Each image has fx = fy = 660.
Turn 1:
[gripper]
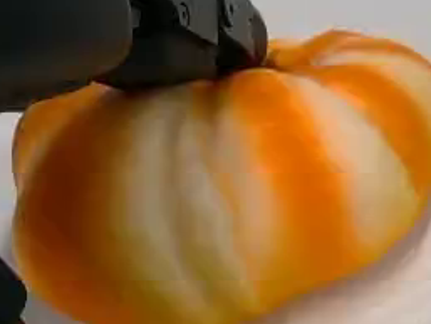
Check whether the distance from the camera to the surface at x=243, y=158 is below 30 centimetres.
yep

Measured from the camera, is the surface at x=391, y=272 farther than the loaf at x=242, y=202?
yep

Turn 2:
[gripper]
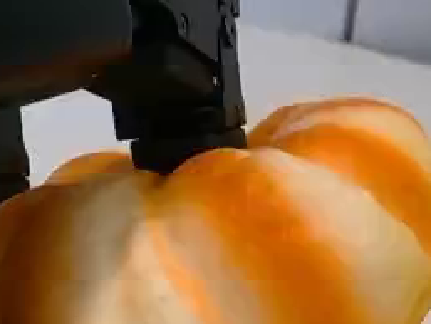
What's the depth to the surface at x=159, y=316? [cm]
9.6

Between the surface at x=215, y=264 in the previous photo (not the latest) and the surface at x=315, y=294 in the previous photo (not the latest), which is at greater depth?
surface at x=315, y=294 in the previous photo (not the latest)

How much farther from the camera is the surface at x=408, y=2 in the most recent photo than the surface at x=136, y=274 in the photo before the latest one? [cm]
31.4

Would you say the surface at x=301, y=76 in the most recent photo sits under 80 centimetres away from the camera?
yep

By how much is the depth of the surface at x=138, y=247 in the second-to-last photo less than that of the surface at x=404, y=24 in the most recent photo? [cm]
32.3

